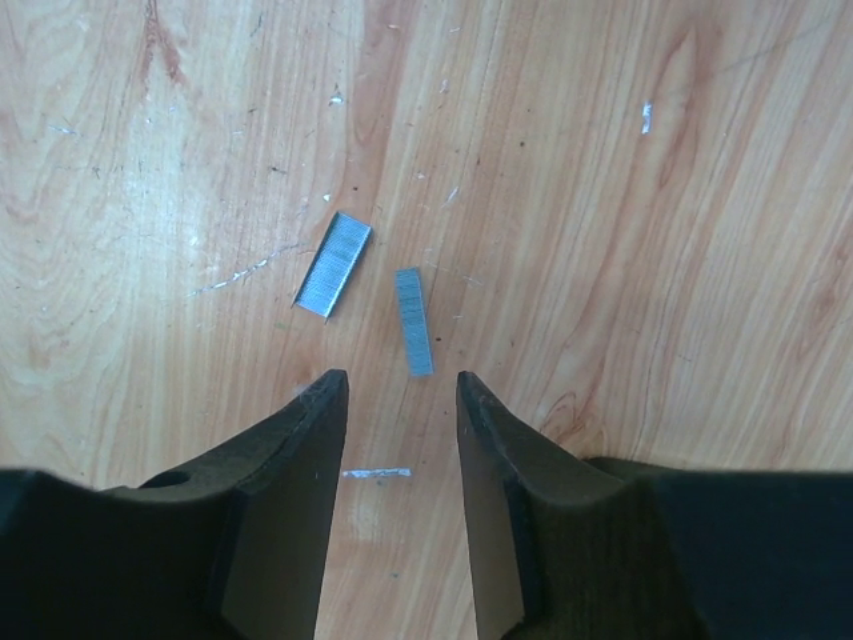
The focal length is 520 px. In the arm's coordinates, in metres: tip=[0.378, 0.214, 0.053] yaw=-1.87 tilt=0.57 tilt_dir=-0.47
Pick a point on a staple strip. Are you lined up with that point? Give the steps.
Staple strip: pixel (344, 240)
Going straight down, the gripper lands at: (393, 341)
Gap right in the image ≈ -0.015 m
Gap up in the image ≈ 0.035 m
Image right, in the arm's axes = (cos(yaw), sin(yaw)) = (cos(-1.87), sin(-1.87)) = (-0.295, -0.956)
Image up, in the arm's axes = (-sin(yaw), cos(yaw)) = (0.956, -0.295)
Move = gap right × image right + gap up × image up = -0.015 × (-0.295, -0.956) + 0.035 × (0.956, -0.295) = (0.038, 0.004) m
Goal = tip + move = (0.378, 0.214) + (0.038, 0.004) = (0.416, 0.218) m
Length of the move = √(0.038² + 0.004²) = 0.038 m
Lined up (within 0.02 m)? 0.038 ≥ 0.02, so no
